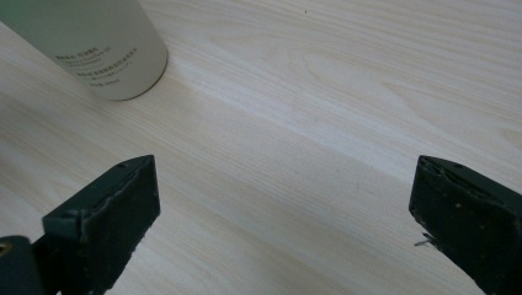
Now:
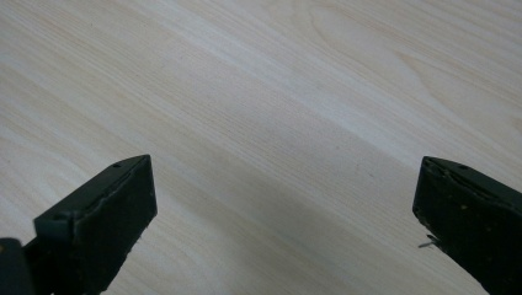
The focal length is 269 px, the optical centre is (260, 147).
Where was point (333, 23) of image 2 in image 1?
[324, 65]
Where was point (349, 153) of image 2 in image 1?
[348, 174]
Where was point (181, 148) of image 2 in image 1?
[203, 181]
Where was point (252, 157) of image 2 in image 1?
[263, 185]
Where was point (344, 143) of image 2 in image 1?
[343, 166]
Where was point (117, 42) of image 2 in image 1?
[148, 100]
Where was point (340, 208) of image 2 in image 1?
[345, 224]
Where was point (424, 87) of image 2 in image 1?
[411, 110]
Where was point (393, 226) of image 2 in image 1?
[397, 238]
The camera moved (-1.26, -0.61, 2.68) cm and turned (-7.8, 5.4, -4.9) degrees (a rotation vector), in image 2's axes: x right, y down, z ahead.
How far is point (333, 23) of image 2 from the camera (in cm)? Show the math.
Match in image 1: (324, 65)
Lens distortion: small
Corrected for the turn = (324, 65) rotated by (7.8, -5.4, 4.9) degrees = (309, 30)
Shift in x = 309 - 333 = -24 px
Pixels from centre = 309 - 260 = 49 px
Depth = (focal length × move right - pixels from centre × move ahead) / shift = (269 × (-1.26) - 49 × 2.68) / (-24) = (-338.94 - 131.32) / (-24) = -470.26 / (-24) = 19.6 cm
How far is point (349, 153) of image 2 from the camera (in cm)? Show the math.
Match in image 1: (348, 174)
Lens distortion: small
Corrected for the turn = (348, 174) rotated by (7.8, -5.4, 4.9) degrees = (319, 143)
Shift in x = 319 - 349 = -30 px
Pixels from centre = 319 - 260 = 59 px
Depth = (focal length × move right - pixels from centre × move ahead) / shift = (269 × (-1.26) - 59 × 2.68) / (-30) = (-338.94 - 158.12) / (-30) = -497.06 / (-30) = 16.6 cm
